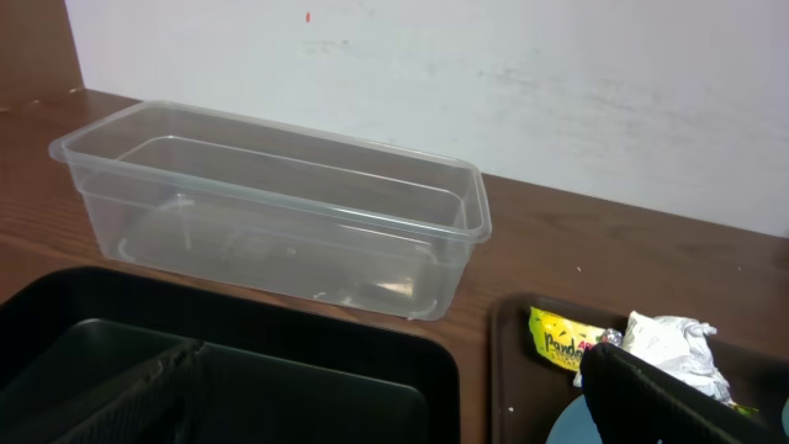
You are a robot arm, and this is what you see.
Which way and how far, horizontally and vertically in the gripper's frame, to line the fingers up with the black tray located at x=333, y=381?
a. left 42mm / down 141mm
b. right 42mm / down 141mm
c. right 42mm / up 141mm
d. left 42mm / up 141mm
a.
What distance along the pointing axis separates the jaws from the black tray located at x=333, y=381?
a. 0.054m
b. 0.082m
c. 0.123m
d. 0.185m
c.
